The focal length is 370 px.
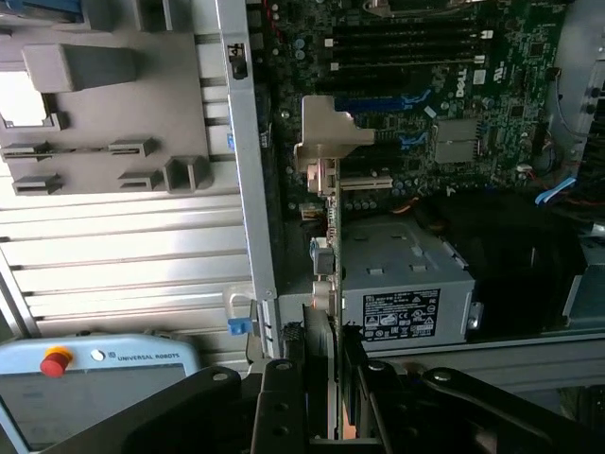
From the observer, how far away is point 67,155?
1.277ft

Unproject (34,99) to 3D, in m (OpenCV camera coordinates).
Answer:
(-0.262, -0.129, 0.361)

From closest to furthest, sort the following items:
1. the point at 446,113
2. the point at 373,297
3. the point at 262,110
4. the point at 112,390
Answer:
the point at 262,110, the point at 373,297, the point at 446,113, the point at 112,390

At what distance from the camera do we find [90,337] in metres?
0.47

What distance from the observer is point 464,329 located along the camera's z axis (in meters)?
0.33

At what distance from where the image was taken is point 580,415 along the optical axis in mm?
769

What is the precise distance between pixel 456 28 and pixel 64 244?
493mm

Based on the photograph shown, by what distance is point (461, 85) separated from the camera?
1.230ft

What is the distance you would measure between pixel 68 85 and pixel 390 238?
299mm

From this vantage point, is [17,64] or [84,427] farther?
[84,427]

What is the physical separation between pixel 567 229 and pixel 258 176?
27.4cm

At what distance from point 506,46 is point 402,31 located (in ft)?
0.35

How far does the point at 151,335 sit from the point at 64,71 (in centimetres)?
34.0

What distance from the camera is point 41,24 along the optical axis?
33.9 cm

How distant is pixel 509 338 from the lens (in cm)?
33.4

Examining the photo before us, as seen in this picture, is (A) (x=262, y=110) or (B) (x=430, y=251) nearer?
(A) (x=262, y=110)

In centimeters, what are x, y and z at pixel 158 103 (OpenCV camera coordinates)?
(-14.8, -13.3, 38.3)

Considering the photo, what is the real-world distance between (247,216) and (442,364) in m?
0.43

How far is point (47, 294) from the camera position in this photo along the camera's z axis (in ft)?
1.57

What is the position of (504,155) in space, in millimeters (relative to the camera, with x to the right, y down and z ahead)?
(224, -84, 409)

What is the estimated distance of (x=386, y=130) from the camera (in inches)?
15.40

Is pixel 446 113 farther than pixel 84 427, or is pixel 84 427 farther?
pixel 84 427

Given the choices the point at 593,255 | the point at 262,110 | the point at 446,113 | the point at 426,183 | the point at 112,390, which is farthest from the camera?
the point at 112,390
